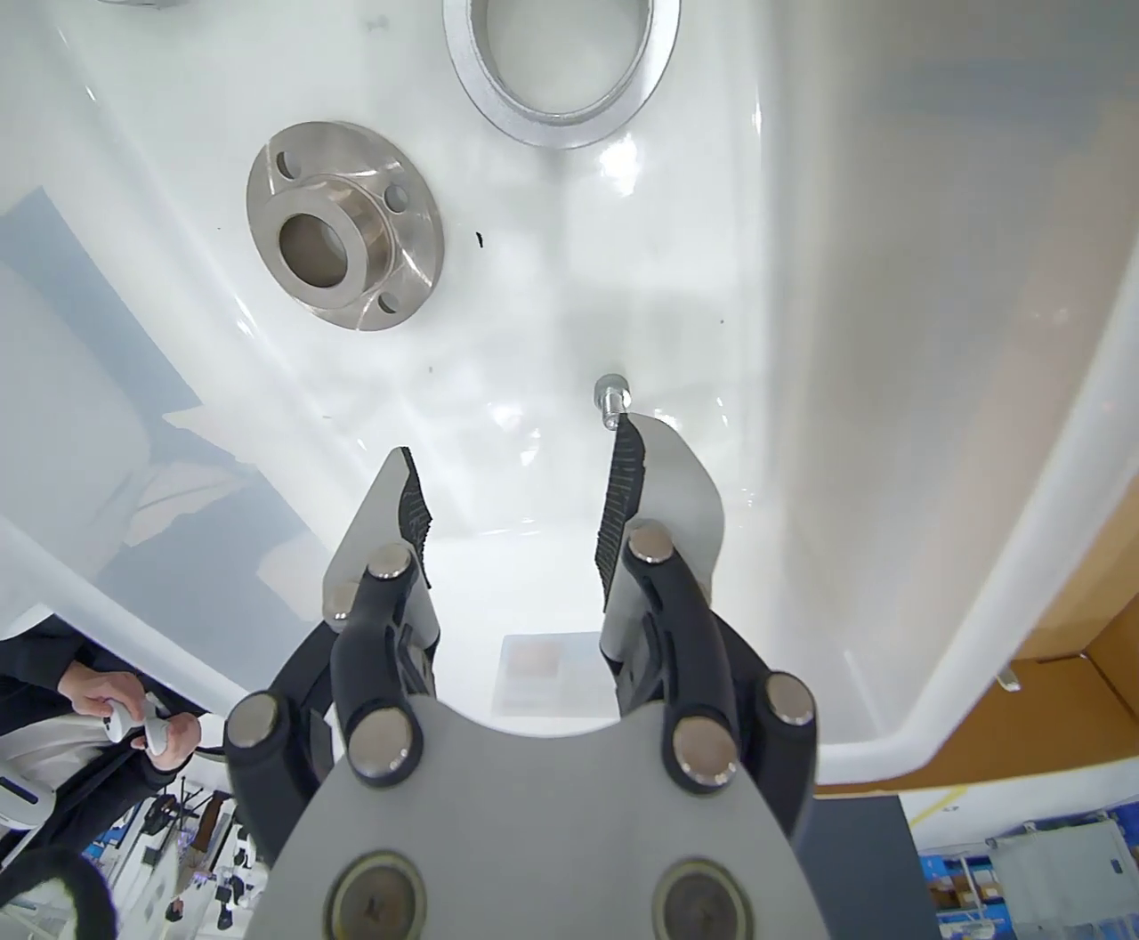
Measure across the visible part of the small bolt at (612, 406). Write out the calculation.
True span ≈ 2.2 cm
Edge pixels: (612, 374), (612, 431)
Span in the image = 431 - 374 = 57 px
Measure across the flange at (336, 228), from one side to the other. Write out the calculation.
True span ≈ 4.9 cm
Edge pixels: (271, 274), (419, 172)
Span in the image = √((419 - 271)² + (274 - 172)²) = 180 px
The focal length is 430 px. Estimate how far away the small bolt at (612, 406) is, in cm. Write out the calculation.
Depth = focal length × true span / span in the image = 430 × 2.2 / 57 = 16.6 cm
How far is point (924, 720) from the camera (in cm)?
9.2
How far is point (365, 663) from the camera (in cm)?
6.8
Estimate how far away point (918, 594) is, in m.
0.085
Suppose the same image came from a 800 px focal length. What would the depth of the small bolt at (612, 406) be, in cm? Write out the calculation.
Depth = focal length × true span / span in the image = 800 × 2.2 / 57 = 30.9 cm
